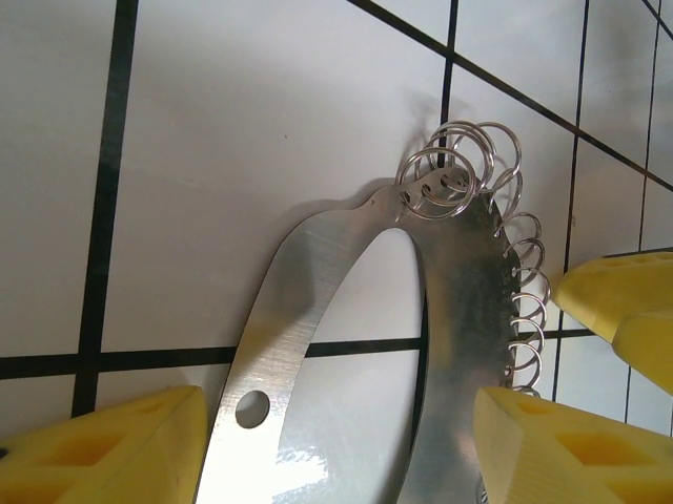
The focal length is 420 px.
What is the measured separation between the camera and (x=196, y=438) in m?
0.089

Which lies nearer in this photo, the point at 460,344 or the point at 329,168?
the point at 329,168

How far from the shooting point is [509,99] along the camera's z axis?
0.167 metres

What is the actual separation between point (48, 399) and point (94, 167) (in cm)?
4.5

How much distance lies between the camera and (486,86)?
15.7 centimetres

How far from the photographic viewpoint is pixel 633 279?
0.577ft

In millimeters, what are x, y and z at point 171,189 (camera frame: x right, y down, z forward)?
(-35, -14, 90)

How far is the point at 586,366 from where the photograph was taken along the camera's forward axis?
222 millimetres

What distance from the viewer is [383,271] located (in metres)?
0.129

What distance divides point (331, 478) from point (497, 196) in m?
0.119

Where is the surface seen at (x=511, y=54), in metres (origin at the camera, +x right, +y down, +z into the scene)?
(0.072, -0.081, 0.167)

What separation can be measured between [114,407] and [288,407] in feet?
0.147

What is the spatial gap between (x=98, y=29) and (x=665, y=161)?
1.125 ft

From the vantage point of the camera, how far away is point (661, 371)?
0.412 feet

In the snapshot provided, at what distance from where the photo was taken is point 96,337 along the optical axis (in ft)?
0.272

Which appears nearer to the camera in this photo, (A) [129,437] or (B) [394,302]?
(A) [129,437]

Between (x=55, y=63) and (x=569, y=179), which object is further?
(x=569, y=179)

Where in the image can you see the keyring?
(310, 273)
